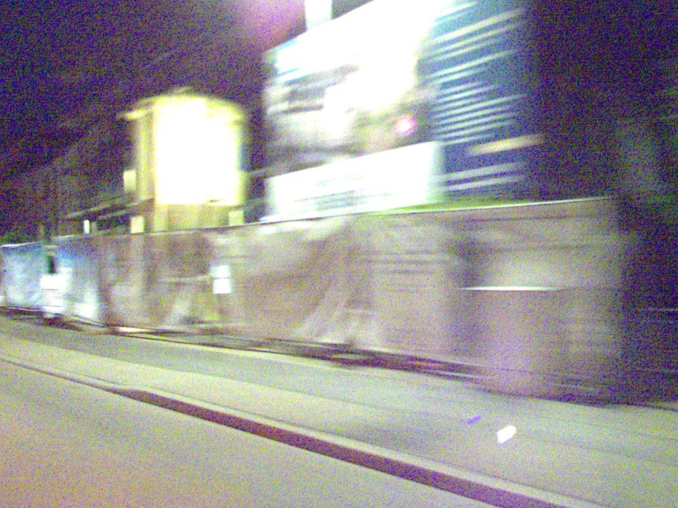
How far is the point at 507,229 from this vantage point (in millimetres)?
6652

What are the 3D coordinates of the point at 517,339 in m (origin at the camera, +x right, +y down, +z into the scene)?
(1.81, 0.83, 6.23)

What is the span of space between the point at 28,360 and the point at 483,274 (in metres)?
7.38

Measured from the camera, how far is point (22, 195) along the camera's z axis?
4484cm

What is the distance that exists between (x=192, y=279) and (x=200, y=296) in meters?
0.31

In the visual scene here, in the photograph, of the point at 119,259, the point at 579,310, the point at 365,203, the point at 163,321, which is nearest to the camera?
the point at 579,310

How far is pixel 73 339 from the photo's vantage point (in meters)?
12.6

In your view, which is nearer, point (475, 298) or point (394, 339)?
point (475, 298)

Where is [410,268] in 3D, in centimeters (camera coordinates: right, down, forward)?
(89, 18, 776)

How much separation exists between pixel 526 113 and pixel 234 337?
593 centimetres

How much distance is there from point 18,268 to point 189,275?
32.9 feet

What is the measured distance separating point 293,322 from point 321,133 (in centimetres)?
285

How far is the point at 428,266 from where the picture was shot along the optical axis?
24.8 ft

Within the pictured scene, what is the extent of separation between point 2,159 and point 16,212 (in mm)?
10400

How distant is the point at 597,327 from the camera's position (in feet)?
19.3

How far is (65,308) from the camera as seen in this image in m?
15.6

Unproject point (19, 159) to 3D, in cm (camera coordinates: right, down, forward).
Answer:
(-2558, -744, 5454)

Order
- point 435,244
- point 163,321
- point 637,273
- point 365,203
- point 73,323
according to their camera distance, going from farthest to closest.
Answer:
point 73,323 → point 163,321 → point 365,203 → point 435,244 → point 637,273

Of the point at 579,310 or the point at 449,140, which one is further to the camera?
the point at 449,140

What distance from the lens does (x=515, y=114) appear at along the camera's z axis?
7260 millimetres

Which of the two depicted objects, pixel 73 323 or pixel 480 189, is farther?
pixel 73 323

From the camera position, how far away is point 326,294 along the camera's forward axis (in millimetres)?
8842

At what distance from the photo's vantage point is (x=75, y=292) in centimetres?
1462
